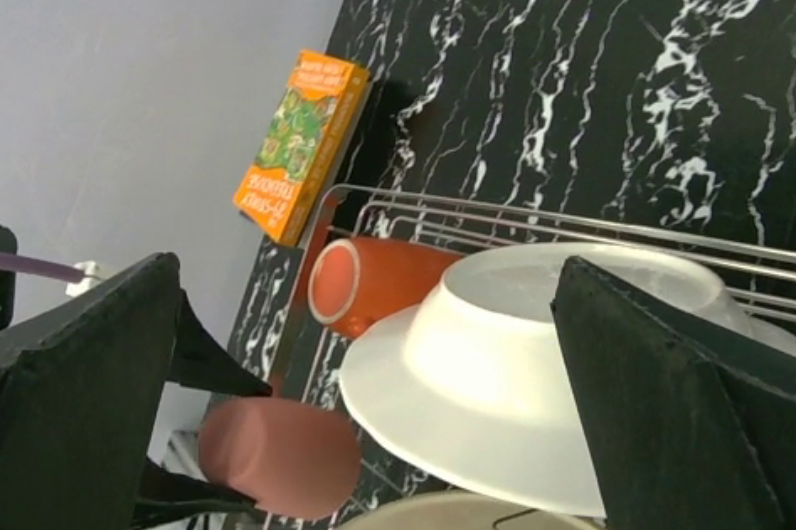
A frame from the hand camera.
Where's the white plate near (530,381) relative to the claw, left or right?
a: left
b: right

b

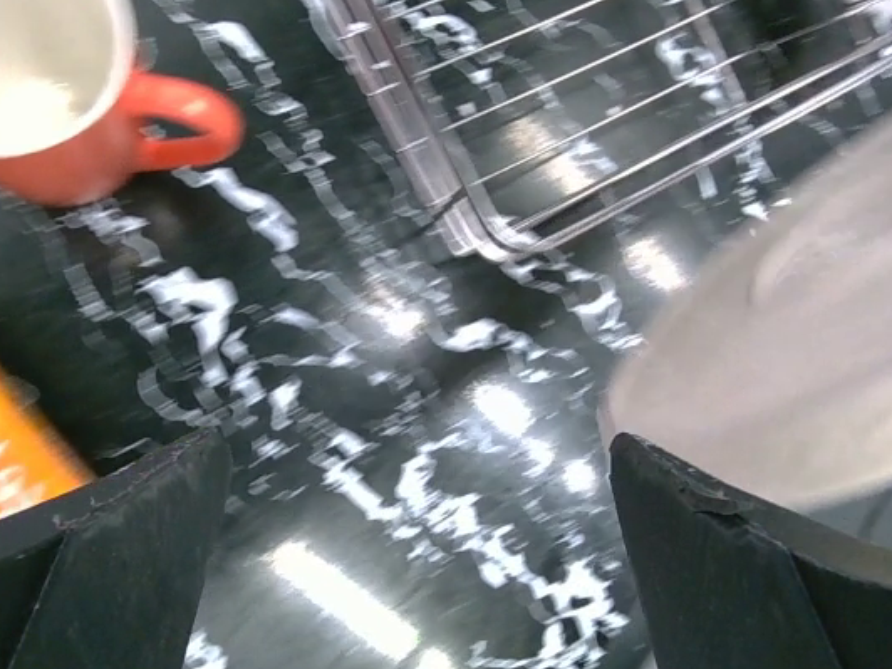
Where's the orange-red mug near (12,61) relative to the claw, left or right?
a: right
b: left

b

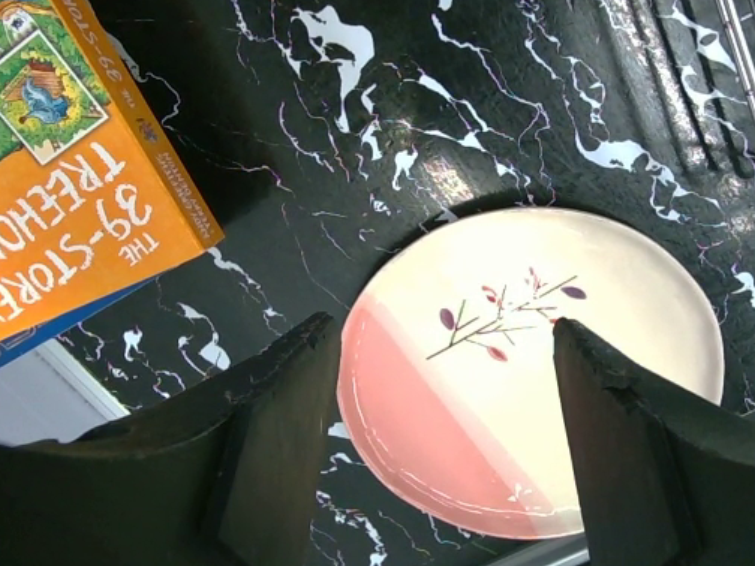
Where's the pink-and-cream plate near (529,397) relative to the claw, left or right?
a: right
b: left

a

